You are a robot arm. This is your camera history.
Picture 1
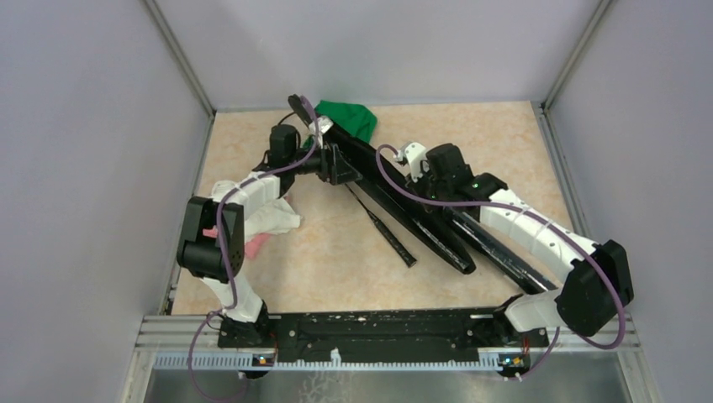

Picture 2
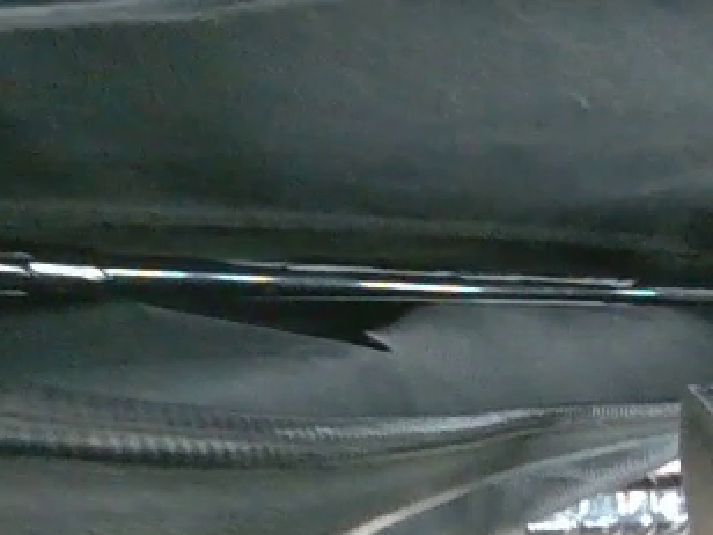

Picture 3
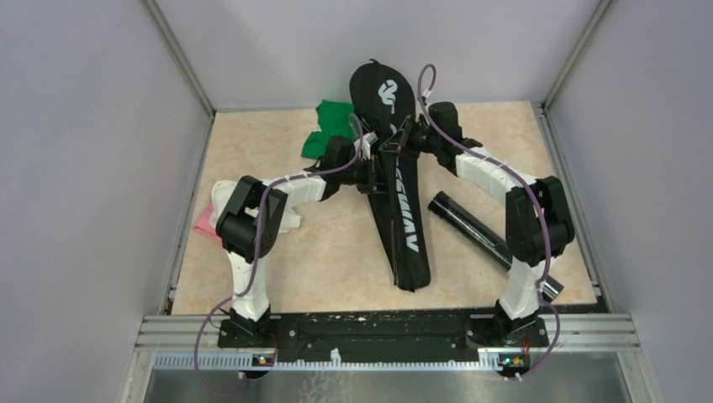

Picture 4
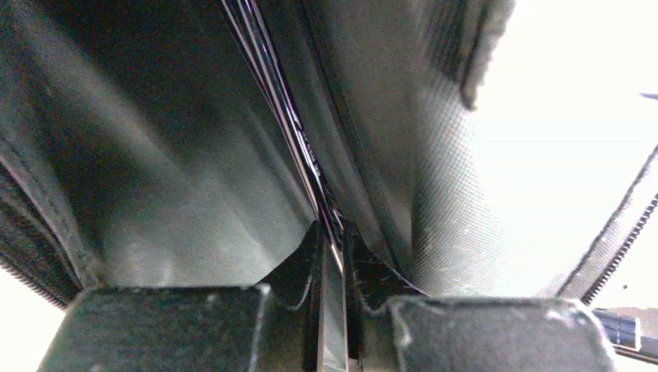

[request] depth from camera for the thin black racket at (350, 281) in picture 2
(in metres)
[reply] 0.208
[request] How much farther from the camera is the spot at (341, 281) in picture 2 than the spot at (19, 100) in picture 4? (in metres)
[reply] 0.083
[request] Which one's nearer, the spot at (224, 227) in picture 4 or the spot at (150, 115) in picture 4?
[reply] spot at (150, 115) in picture 4
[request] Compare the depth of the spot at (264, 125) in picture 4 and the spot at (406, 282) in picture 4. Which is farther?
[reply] spot at (264, 125) in picture 4
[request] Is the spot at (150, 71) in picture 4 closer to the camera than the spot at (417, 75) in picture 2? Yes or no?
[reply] Yes.
